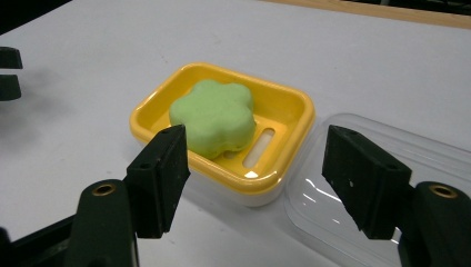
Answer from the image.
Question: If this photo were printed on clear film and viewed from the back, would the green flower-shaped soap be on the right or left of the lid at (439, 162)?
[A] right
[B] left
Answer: A

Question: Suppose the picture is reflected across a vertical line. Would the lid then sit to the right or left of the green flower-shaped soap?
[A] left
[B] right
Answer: A

